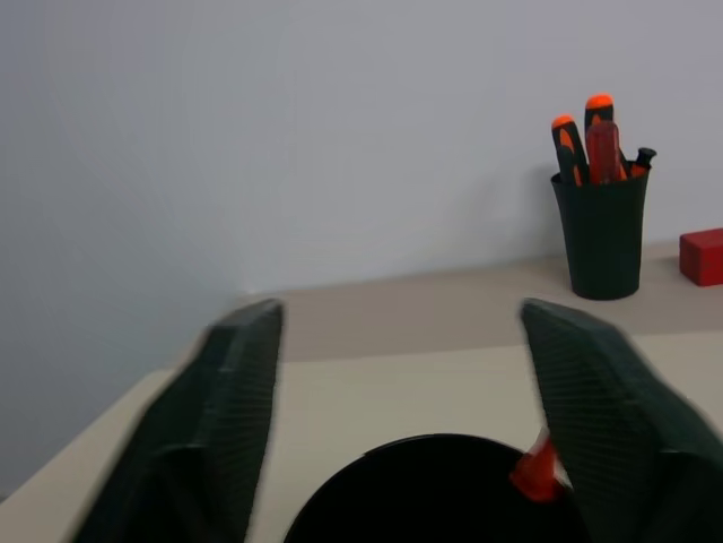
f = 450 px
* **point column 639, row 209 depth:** 422mm
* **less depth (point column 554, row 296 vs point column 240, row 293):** point column 554, row 296
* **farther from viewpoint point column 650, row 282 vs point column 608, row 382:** point column 650, row 282
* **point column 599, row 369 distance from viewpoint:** 70mm
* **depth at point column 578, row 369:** 76mm
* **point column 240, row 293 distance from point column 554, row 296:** 457mm
